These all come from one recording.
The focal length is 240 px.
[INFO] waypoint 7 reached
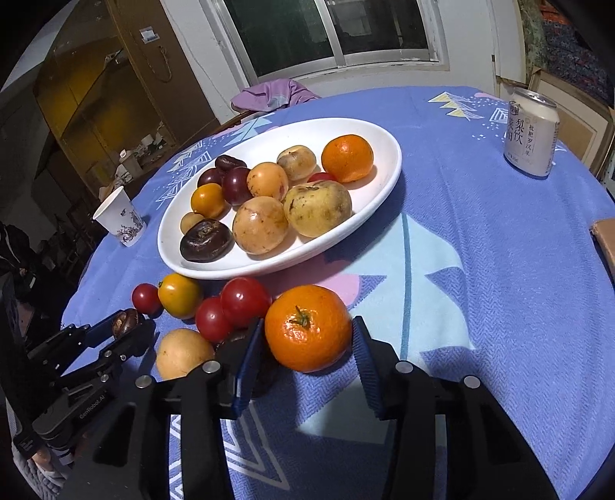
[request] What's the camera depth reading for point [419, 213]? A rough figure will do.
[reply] 172 mm
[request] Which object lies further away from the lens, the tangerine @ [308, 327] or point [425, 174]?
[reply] point [425, 174]
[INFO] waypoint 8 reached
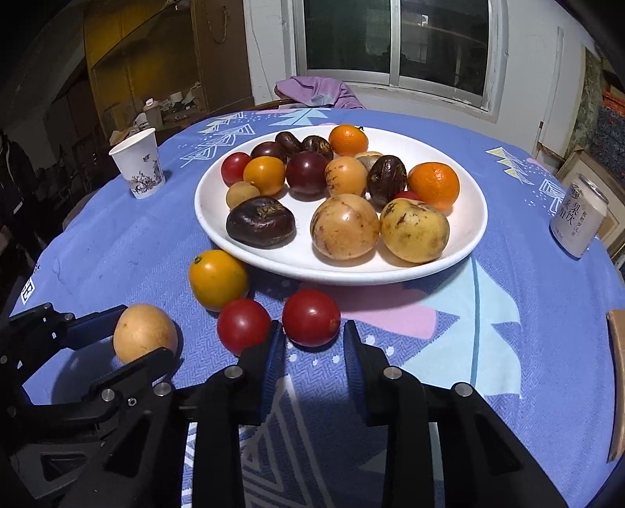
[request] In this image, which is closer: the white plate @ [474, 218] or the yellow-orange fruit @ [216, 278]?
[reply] the yellow-orange fruit
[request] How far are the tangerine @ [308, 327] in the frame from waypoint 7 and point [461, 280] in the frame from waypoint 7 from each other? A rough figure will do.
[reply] 99 mm
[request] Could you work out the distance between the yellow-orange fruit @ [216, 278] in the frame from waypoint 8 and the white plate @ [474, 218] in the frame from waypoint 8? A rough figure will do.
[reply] 186 mm
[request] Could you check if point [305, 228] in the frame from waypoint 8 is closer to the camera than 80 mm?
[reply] no
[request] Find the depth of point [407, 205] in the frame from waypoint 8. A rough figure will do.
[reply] 129 mm
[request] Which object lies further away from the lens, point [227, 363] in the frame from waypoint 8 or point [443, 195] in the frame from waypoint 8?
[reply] point [443, 195] in the frame from waypoint 8
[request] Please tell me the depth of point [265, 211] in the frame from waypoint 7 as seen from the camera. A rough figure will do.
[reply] 155 mm
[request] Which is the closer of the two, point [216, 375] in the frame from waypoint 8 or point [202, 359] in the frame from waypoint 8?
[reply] point [216, 375] in the frame from waypoint 8
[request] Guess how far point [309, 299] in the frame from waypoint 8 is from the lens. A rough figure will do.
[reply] 121 mm
